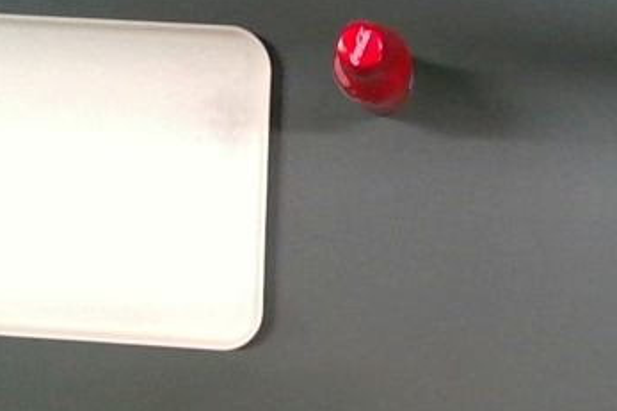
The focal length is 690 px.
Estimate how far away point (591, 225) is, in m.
0.570
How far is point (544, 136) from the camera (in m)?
0.562
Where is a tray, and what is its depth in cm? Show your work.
Position in the image: (36, 175)
Edges: (32, 335), (49, 19)
Apparent span = sqrt((49 - 32)^2 + (335 - 19)^2) = 316 px
Physical span ≈ 26.6 cm
Distance from the camera = focal length * physical span / apparent span = 690 * 26.6 / 316 = 58.1 cm
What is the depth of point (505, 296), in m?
0.579
